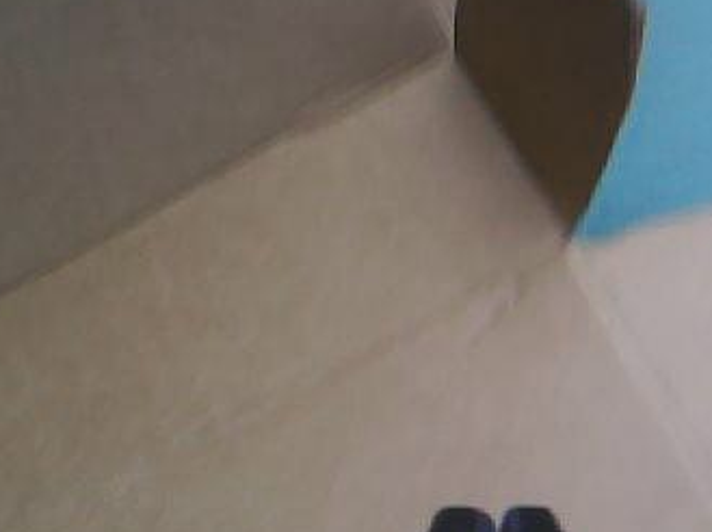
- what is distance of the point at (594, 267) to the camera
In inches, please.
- 16.3 in
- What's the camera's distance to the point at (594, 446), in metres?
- 0.361 m
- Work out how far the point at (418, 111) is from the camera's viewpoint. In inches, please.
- 19.1 in
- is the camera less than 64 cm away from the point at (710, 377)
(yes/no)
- yes
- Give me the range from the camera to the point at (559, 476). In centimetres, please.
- 35.4 cm
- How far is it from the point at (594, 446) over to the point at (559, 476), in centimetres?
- 1.7 cm
